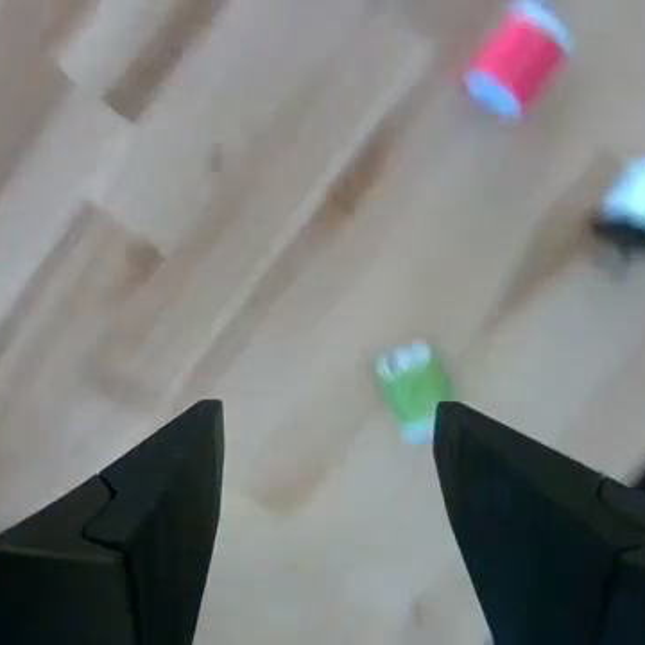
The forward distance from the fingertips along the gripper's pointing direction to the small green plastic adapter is 0.16 m.
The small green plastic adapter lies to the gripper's right.
